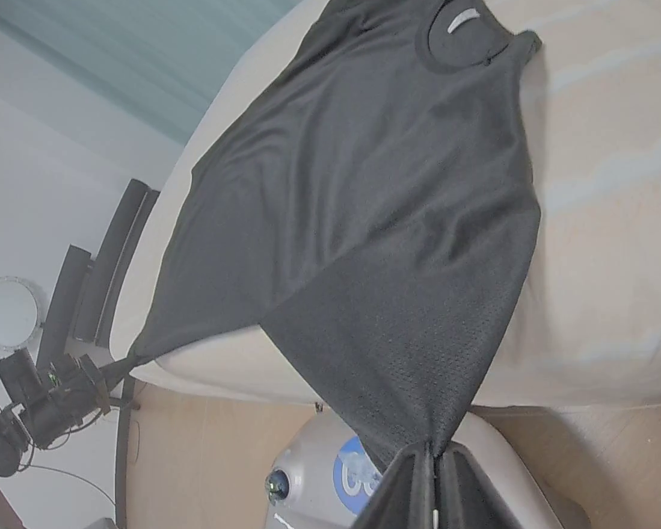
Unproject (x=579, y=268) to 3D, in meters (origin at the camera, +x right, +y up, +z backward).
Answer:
(0.093, 0.000, -0.093)

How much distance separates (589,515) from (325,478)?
0.384 meters

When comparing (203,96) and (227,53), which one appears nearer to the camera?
(227,53)

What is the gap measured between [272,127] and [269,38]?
38.90 inches

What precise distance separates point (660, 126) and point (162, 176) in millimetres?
2883

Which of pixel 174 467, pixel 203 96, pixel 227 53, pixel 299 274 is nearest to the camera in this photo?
pixel 299 274

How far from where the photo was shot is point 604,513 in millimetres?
242

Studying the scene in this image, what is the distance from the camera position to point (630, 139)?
0.088 m

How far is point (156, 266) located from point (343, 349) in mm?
624

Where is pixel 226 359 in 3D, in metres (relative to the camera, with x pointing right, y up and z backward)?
(-0.100, -0.086, -0.291)

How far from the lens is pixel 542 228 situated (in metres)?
0.108

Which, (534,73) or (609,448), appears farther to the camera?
(609,448)

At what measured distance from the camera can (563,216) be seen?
10.2cm

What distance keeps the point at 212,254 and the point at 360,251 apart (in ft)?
0.837

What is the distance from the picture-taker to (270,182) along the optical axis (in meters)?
0.329

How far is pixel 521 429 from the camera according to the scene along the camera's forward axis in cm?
39.1

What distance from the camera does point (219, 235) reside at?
38.4 centimetres

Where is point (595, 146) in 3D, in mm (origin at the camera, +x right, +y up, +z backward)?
(112, 56, -100)

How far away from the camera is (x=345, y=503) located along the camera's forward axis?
30.2 centimetres

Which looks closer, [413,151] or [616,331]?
[616,331]

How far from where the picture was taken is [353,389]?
0.138 metres

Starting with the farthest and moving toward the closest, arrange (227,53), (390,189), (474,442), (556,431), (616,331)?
(227,53)
(556,431)
(474,442)
(390,189)
(616,331)

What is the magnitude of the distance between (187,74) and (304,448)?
2.378 metres
